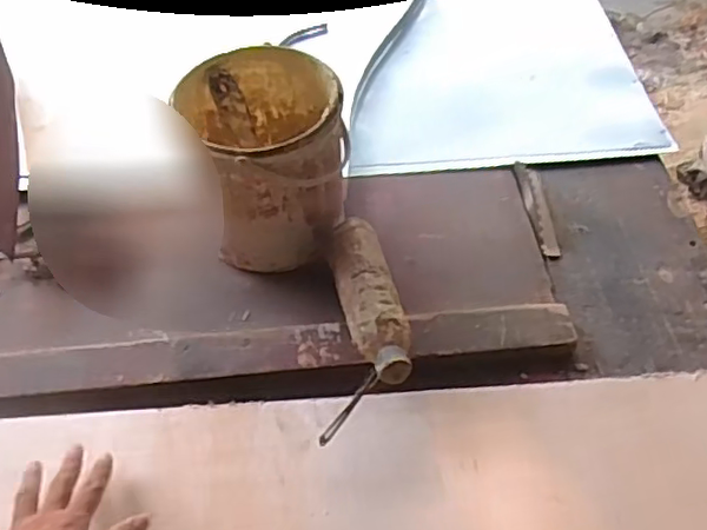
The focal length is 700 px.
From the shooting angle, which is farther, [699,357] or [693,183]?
[693,183]

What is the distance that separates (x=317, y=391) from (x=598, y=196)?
45.8cm

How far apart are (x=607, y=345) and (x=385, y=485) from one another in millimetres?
299

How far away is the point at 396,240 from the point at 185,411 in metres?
0.326

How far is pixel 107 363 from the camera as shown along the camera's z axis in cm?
72.3

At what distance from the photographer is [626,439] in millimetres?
665

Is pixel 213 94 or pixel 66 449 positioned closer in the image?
pixel 66 449

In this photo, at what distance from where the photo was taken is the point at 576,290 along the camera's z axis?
80.3cm

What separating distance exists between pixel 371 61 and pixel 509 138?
0.265 m

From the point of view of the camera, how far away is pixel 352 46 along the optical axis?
113.7 centimetres

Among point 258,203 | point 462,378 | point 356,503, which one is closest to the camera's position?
point 356,503

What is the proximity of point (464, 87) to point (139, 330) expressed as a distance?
23.46 inches

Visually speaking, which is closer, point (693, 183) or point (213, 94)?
point (213, 94)

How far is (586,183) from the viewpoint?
36.43 inches

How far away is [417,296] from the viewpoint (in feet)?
2.630

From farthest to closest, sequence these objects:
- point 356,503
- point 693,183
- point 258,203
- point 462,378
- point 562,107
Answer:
point 693,183 > point 562,107 > point 258,203 > point 462,378 > point 356,503

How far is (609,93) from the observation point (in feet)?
3.344

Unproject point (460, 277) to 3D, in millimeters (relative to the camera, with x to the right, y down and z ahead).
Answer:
(125, 14, 818)

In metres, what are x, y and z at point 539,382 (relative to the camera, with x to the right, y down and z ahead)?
(0.190, 0.120, 0.718)

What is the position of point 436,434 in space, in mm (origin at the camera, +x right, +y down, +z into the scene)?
(79, 161, 666)

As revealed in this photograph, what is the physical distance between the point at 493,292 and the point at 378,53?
1.622 ft

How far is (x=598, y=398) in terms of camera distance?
0.691 metres

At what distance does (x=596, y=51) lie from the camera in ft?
3.566
